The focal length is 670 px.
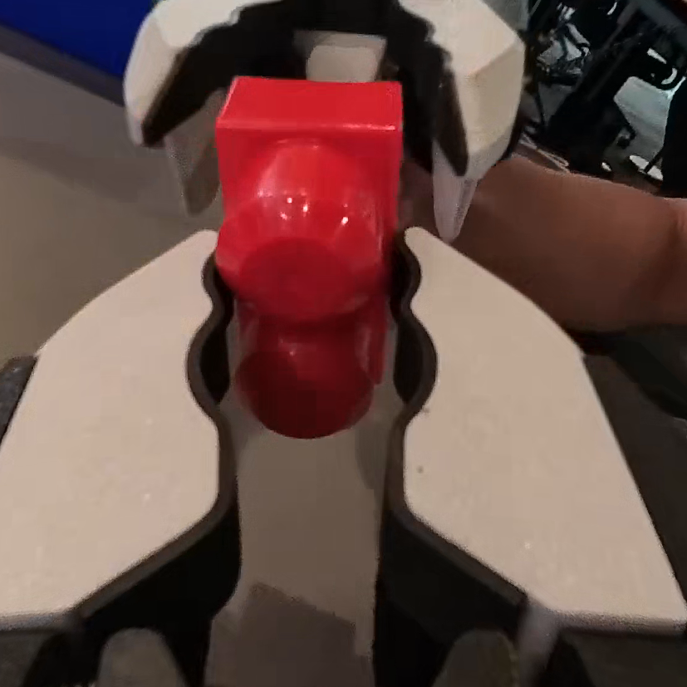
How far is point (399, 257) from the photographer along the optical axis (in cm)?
11.9

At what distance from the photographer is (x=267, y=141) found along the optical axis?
10.9 cm

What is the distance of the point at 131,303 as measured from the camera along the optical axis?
0.336 feet

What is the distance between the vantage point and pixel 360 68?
21.1cm

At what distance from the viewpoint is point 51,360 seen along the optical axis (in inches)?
3.57

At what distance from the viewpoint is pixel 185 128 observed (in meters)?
0.169

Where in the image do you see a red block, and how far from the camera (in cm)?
(308,232), 9.8 cm
